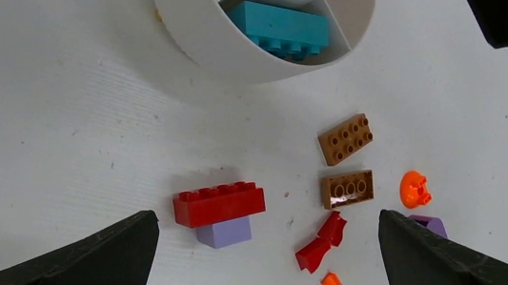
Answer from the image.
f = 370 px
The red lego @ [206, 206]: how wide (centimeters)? Roughly 2.7 centimeters
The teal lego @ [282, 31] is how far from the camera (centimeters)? Roughly 23.0 centimeters
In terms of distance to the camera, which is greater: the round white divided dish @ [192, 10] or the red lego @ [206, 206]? The red lego
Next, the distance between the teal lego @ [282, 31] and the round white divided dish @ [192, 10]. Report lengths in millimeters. Roughly 55 millimeters
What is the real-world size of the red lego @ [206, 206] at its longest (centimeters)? Roughly 6.9 centimeters
